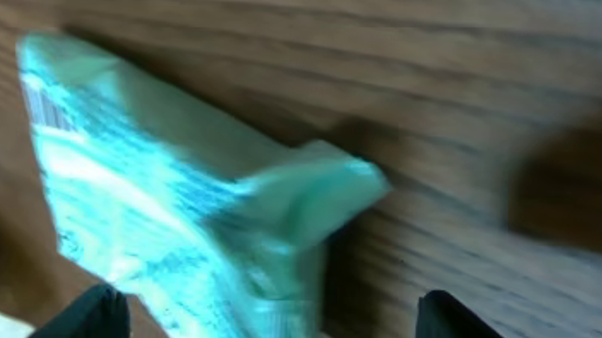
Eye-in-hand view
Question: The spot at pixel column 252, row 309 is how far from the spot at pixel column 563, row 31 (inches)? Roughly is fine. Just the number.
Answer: 3

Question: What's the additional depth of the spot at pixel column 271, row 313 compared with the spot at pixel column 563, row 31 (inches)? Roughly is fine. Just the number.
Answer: 1

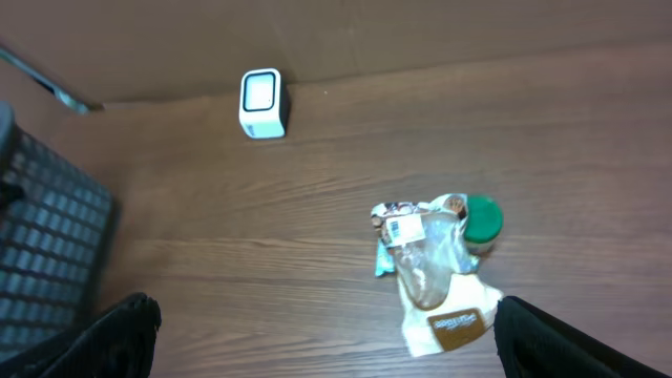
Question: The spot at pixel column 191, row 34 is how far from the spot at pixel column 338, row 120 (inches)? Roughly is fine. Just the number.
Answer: 14

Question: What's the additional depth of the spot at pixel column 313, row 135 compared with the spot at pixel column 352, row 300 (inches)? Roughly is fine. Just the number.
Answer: 7

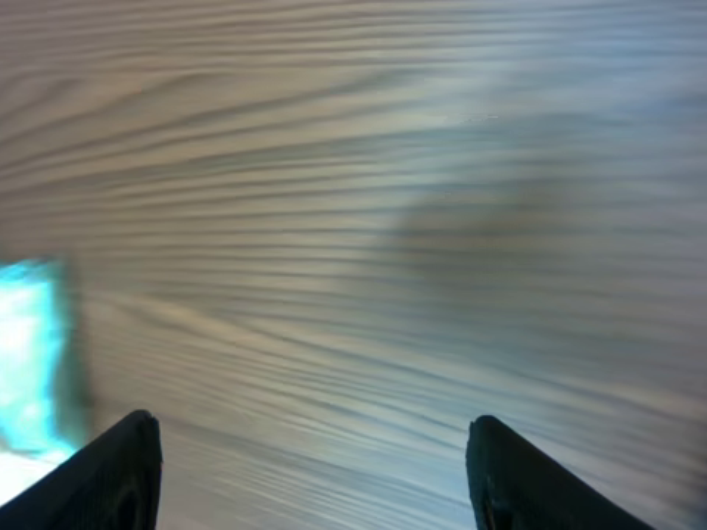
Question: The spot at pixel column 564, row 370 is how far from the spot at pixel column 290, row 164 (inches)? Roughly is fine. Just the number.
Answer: 6

